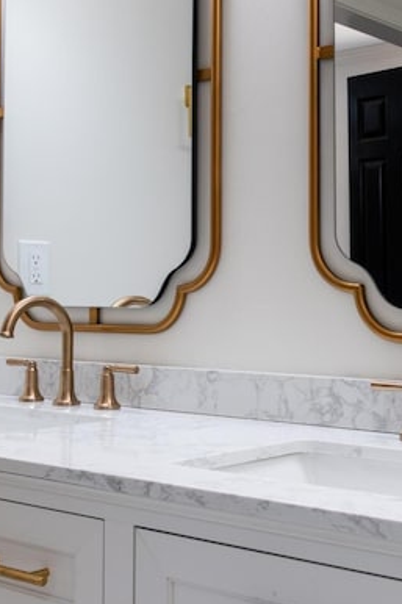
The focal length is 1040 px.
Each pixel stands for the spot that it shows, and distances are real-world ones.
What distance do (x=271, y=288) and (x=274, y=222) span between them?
11 cm

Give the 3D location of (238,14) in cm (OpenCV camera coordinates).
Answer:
(7, -50, 181)

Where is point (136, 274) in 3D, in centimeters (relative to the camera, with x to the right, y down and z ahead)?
(-12, -5, 195)

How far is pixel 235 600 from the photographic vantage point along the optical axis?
1096mm

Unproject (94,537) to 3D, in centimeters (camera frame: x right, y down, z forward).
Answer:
(-12, 27, 124)

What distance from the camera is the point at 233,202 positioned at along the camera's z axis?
181 centimetres

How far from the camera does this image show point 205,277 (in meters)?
1.84

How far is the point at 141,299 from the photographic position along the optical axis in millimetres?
1938

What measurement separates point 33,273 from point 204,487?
1.13 metres

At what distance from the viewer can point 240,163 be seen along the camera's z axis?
1.80 metres

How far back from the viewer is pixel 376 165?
158 centimetres

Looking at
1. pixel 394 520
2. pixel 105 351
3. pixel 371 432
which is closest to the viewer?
pixel 394 520

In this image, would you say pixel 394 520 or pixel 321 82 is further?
pixel 321 82

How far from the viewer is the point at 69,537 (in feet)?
4.18

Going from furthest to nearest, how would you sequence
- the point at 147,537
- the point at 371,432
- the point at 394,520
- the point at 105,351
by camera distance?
1. the point at 105,351
2. the point at 371,432
3. the point at 147,537
4. the point at 394,520

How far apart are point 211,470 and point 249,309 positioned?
0.54 metres

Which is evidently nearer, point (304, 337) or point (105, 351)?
point (304, 337)

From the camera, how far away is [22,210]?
7.18 feet

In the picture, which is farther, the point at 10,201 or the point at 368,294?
the point at 10,201

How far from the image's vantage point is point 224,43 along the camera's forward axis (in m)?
1.83

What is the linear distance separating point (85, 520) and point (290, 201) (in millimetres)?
690

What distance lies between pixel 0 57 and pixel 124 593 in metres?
1.39

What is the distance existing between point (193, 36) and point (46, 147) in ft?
1.43
